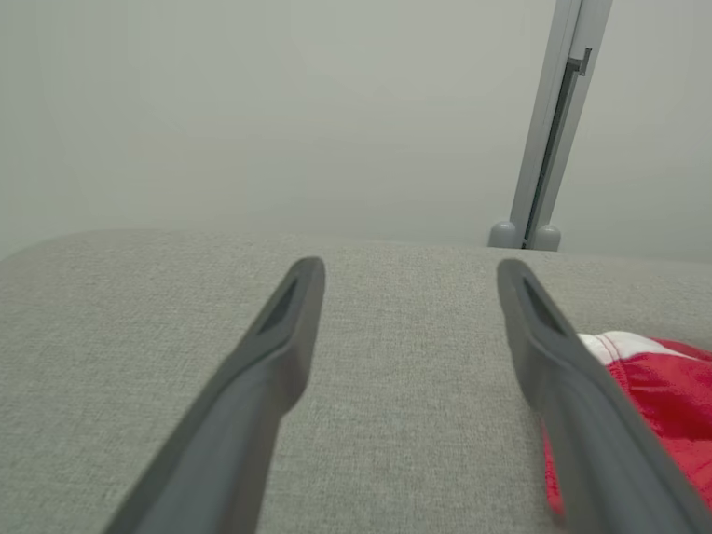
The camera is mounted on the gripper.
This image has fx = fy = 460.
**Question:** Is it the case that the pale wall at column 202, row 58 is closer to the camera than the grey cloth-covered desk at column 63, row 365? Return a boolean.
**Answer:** false

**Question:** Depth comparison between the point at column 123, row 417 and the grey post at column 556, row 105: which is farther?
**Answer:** the grey post at column 556, row 105

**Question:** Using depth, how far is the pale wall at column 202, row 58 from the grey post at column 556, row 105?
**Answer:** about 48.2 centimeters

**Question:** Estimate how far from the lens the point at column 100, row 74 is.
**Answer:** about 66.2 centimeters

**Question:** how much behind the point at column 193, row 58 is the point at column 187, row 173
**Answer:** about 10.2 centimeters

